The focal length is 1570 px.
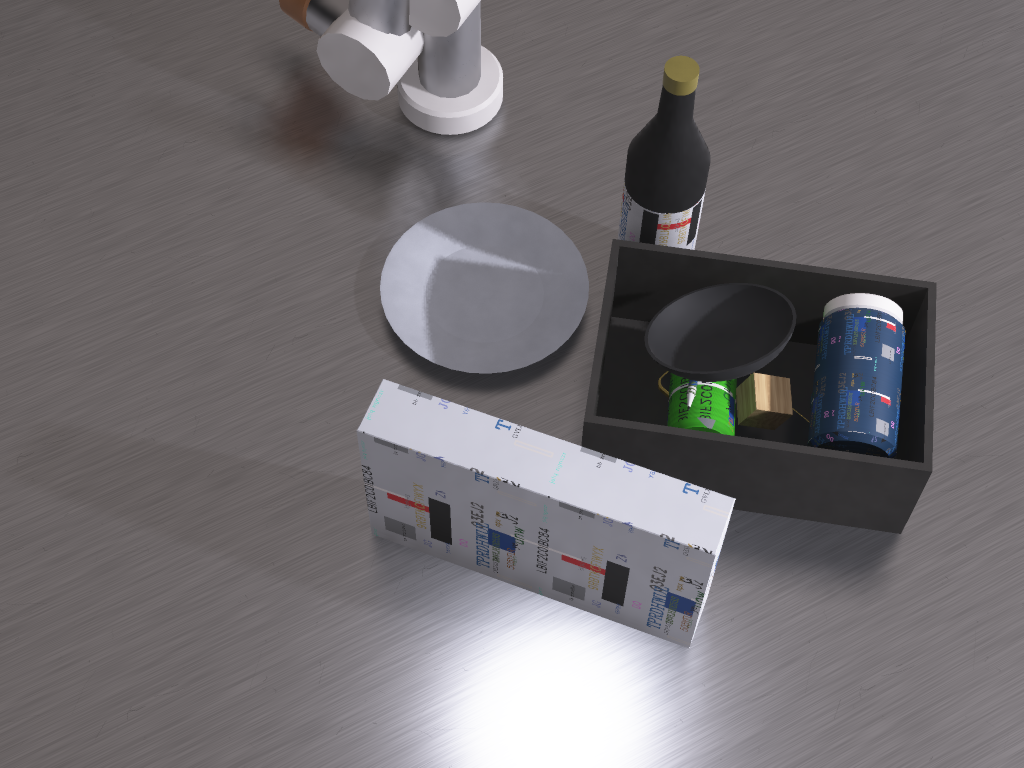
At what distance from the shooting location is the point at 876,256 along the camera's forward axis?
1606 millimetres

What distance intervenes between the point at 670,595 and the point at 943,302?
1.577 ft

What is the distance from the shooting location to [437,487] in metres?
1.303

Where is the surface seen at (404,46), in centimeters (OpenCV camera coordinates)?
(-10.8, -33.9, 157.8)

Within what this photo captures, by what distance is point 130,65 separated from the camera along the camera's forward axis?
173.1 centimetres

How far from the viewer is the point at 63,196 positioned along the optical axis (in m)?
1.635

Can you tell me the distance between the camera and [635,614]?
136.2cm

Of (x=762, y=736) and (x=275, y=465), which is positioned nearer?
(x=762, y=736)

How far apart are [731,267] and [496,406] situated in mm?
259

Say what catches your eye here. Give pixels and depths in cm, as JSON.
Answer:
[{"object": "bowl", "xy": [721, 331], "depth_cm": 144.8}, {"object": "jar", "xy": [858, 376], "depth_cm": 137.3}]

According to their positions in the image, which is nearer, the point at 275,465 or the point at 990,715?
the point at 990,715

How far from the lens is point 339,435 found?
1489mm

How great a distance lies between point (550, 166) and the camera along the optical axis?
5.456 feet

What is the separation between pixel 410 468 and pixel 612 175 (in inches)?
19.81

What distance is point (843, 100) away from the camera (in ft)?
5.630

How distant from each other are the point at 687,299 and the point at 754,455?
0.176 metres

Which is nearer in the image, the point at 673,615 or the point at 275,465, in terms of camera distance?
the point at 673,615

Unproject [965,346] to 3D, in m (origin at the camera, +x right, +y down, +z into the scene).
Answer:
(0.447, -0.037, 1.549)
